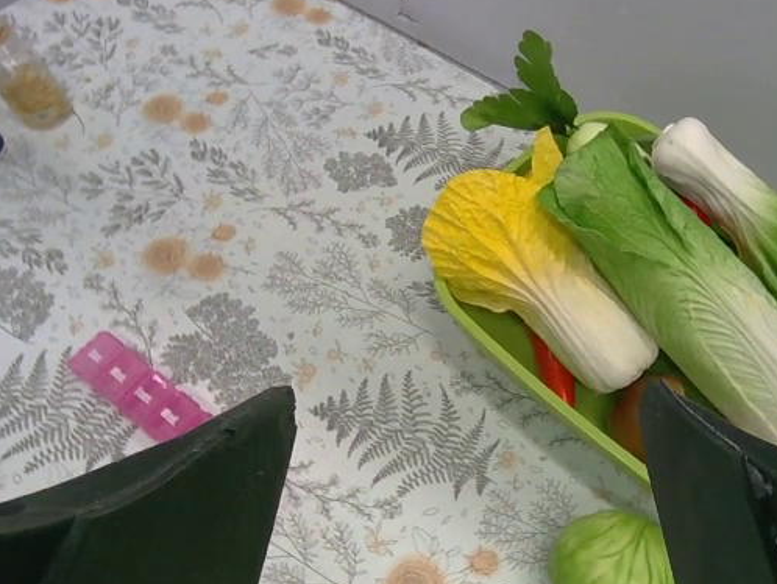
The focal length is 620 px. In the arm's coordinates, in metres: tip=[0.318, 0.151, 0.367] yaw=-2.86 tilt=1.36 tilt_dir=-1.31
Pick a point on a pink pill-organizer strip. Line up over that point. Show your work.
Pink pill-organizer strip: at (117, 372)
Spot straight below the gripper: (438, 566)
Offset right in the picture ~ -0.258 m
Offset up in the picture ~ 0.136 m
Picture right, in the arm's axes = (cos(yaw), sin(yaw)) = (cos(-2.86), sin(-2.86)) = (-0.961, -0.278)
Picture up, in the arm's axes = (-sin(yaw), cos(yaw)) = (0.278, -0.961)
Move = offset right * picture right + offset up * picture up = -0.258 * (-0.961, -0.278) + 0.136 * (0.278, -0.961) = (0.286, -0.059) m
New position = tip + move = (0.318, 0.151) + (0.286, -0.059) = (0.604, 0.092) m
Length of the move = sqrt(0.286**2 + (-0.059)**2) = 0.292 m
Lined up already (within 0.02 m)? 0.292 >= 0.02, so no
